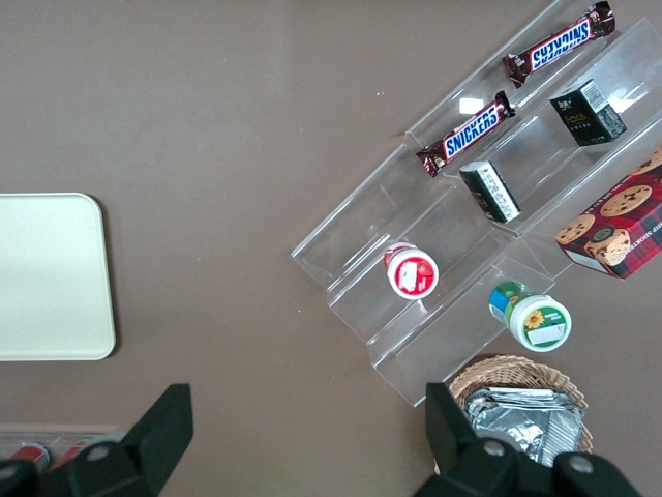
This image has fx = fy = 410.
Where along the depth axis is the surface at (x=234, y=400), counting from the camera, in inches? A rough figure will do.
~25 in
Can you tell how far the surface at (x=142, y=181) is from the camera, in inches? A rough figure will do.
~23 in
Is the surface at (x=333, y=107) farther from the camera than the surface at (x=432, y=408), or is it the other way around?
the surface at (x=333, y=107)
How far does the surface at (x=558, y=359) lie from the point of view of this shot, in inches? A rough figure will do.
~25 in
